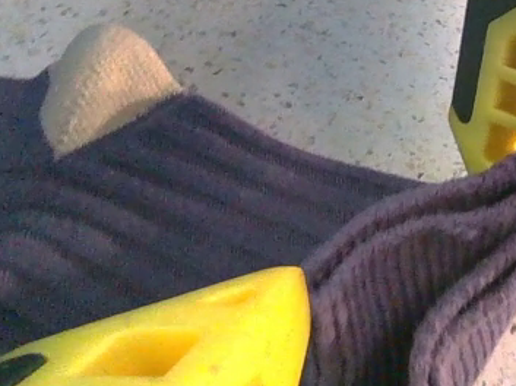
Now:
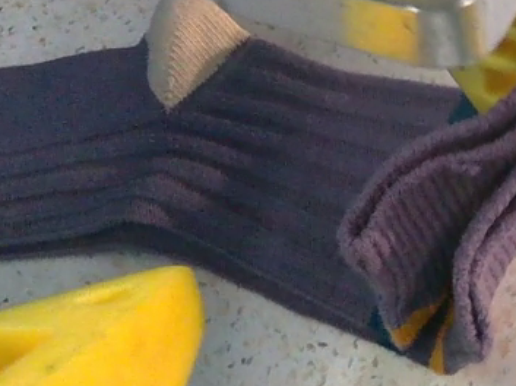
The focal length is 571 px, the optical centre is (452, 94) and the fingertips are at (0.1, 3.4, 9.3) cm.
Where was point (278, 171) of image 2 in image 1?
[190, 251]
